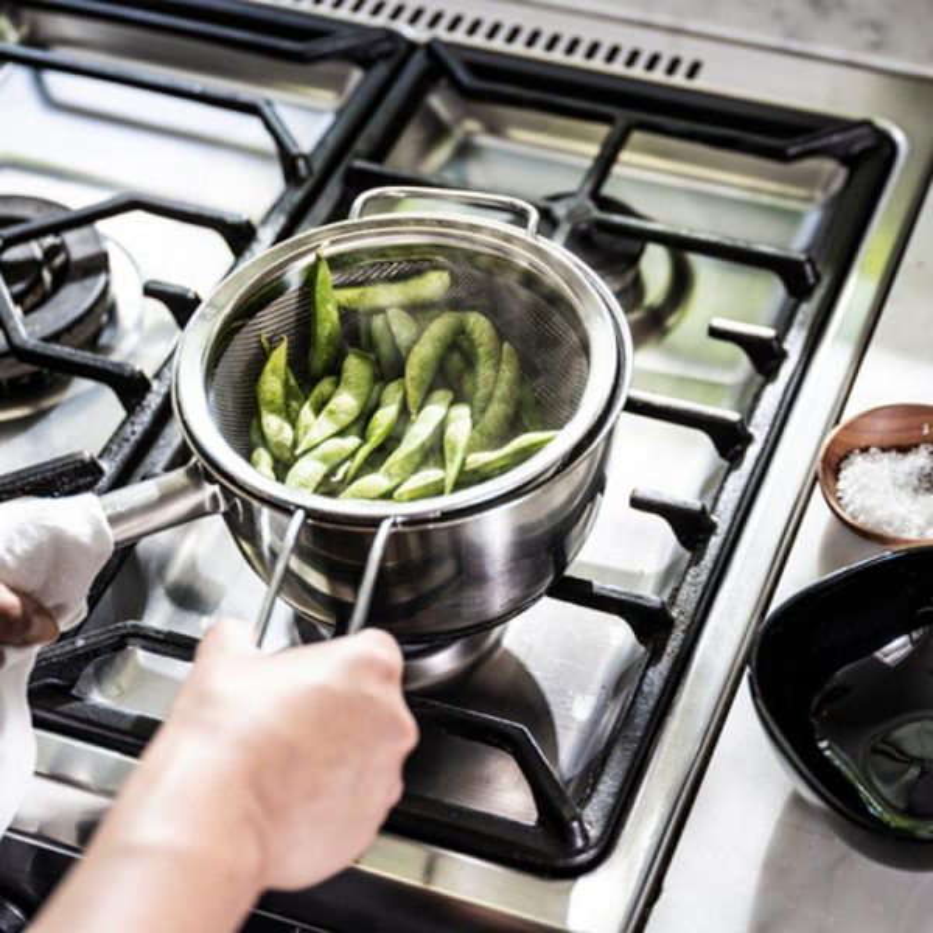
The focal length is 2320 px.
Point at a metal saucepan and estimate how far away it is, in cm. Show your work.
Location: (434, 534)
Edges: (122, 543), (625, 328)
Apparent size = √((625 - 122)² + (543 - 328)²) = 547 px
True size ≈ 22.6 cm
Depth = focal length × true size / apparent size = 2320 × 22.6 / 547 = 95.9 cm
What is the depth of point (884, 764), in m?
0.932
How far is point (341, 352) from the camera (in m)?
1.044
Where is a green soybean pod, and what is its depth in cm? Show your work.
Location: (324, 322)
Edges: (319, 254), (324, 375)
Apparent size = √((324 - 319)² + (375 - 254)²) = 121 px
True size ≈ 5.4 cm
Depth = focal length × true size / apparent size = 2320 × 5.4 / 121 = 103.5 cm
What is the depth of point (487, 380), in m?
1.020
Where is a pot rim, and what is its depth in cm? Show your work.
Location: (391, 235)
Edges: (173, 384), (630, 338)
Apparent size = √((630 - 173)² + (384 - 338)²) = 459 px
True size ≈ 19.3 cm
Depth = focal length × true size / apparent size = 2320 × 19.3 / 459 = 97.6 cm
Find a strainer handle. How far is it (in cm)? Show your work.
Location: (451, 196)
Edges: (359, 195), (537, 209)
Apparent size = √((537 - 359)² + (209 - 195)²) = 179 px
True size ≈ 7.8 cm
Depth = focal length × true size / apparent size = 2320 × 7.8 / 179 = 101.1 cm
